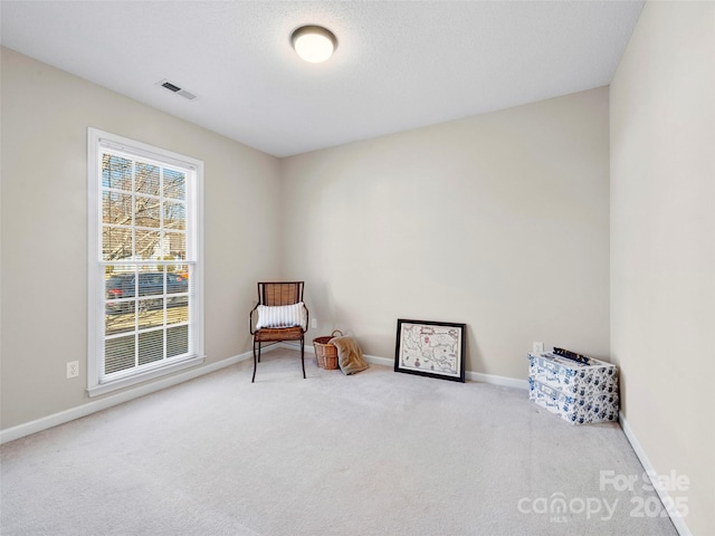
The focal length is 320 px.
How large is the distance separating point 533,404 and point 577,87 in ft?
8.47

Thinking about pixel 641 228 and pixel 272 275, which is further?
pixel 272 275

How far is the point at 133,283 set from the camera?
2.84 m

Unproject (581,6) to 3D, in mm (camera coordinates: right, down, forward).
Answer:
(1245, -1456, 1803)

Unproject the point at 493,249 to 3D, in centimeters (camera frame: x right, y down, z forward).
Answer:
(128, -17, 307)

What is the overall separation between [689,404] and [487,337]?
1.78 metres

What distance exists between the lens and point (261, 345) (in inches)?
164

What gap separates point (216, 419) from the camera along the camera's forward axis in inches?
95.4

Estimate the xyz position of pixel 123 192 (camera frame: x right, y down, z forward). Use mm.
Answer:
(-2001, -645, 2773)

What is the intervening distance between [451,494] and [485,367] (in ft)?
5.49

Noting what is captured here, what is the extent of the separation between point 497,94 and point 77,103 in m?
3.31

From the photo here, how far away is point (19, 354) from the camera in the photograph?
2174mm

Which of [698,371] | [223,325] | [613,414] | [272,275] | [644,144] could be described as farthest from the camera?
[272,275]

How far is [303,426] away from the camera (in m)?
2.33

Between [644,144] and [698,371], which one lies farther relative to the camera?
[644,144]

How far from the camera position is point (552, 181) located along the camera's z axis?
2809mm

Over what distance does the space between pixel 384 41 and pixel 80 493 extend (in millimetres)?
3080

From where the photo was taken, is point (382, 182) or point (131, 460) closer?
point (131, 460)

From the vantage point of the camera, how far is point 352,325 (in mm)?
3879

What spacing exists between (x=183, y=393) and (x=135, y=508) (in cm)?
143

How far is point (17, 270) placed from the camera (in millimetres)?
2162

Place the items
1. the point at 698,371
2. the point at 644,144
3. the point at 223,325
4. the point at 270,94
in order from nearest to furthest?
the point at 698,371 < the point at 644,144 < the point at 270,94 < the point at 223,325

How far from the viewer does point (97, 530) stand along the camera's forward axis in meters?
1.43
